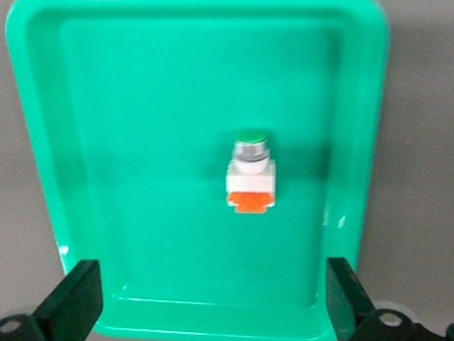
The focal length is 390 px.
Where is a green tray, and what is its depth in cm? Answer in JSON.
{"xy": [142, 80], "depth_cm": 30.5}
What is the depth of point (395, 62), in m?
0.284
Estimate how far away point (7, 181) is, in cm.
35.5
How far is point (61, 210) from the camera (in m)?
0.330
